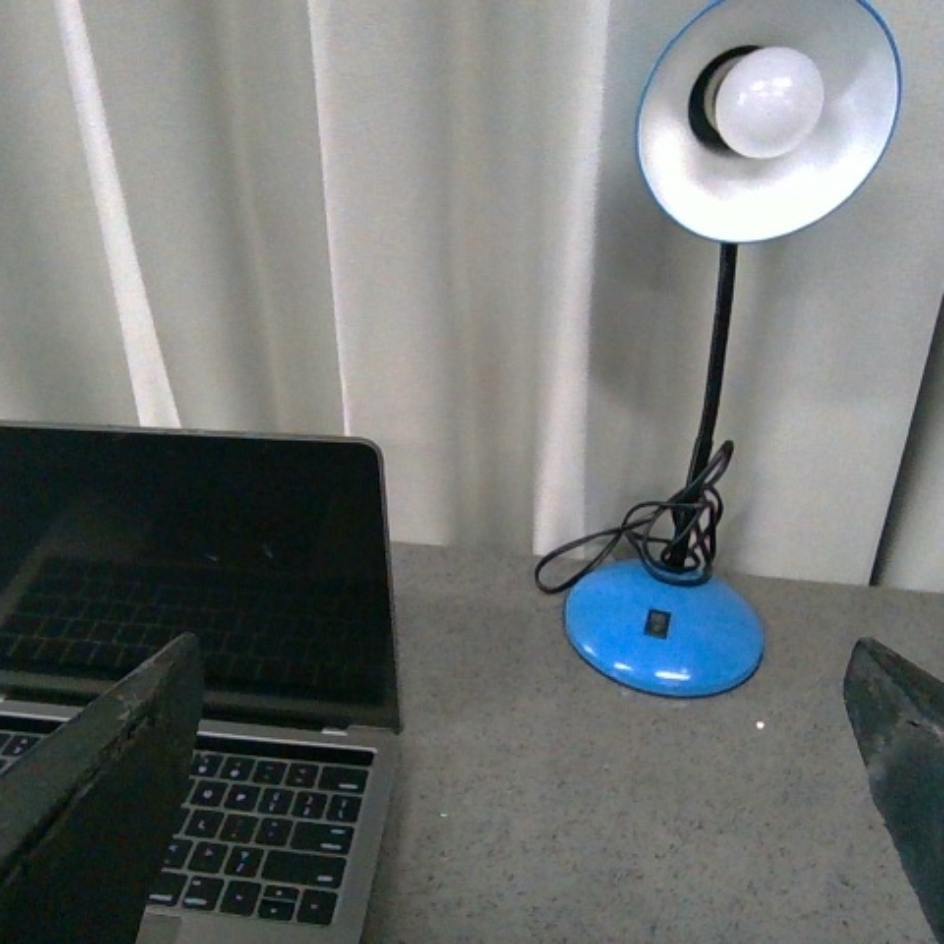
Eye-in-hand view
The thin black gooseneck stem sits 44.4 cm from the gripper's fingertips.
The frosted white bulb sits 35.6 cm from the gripper's fingertips.
